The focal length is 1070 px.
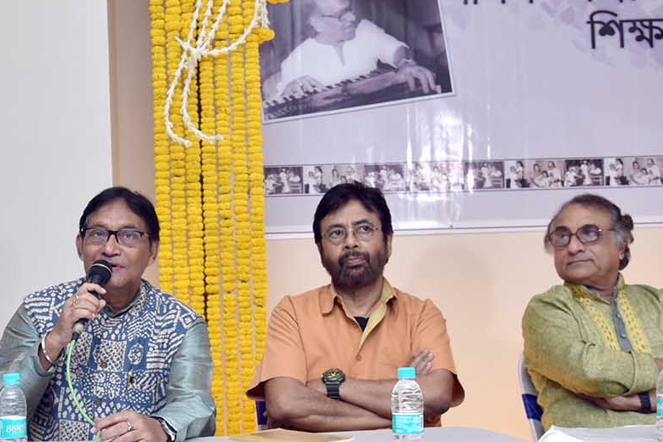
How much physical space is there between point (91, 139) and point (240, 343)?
88cm

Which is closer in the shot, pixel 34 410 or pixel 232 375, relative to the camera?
pixel 34 410

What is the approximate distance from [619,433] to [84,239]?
1.33 m

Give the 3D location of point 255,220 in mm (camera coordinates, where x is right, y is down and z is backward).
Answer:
(-269, -2, -3777)

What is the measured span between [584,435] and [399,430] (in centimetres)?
44

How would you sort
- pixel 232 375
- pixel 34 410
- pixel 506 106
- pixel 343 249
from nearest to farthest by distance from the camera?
pixel 34 410 < pixel 343 249 < pixel 232 375 < pixel 506 106

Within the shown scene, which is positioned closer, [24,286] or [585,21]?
[24,286]

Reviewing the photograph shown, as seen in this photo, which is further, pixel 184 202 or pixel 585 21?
pixel 585 21

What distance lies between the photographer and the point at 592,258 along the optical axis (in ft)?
10.7

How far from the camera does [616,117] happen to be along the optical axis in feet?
14.6

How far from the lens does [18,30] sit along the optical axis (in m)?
3.46

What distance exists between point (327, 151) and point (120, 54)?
0.89 metres

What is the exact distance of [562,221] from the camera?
10.9ft

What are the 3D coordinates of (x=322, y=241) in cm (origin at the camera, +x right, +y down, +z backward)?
(-3, 6, -318)

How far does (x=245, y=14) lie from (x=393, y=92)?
2.55 ft

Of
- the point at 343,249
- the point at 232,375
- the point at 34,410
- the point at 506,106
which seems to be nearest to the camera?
the point at 34,410

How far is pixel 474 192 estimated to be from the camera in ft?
14.2

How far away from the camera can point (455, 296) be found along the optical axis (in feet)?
14.6

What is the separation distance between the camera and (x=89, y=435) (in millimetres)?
2596

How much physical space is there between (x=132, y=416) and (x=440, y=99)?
246cm

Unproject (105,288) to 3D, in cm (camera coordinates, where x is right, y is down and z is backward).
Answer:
(-55, 16, -256)

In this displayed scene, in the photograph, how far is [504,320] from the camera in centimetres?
449

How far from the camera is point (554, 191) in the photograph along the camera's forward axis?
4.37 metres
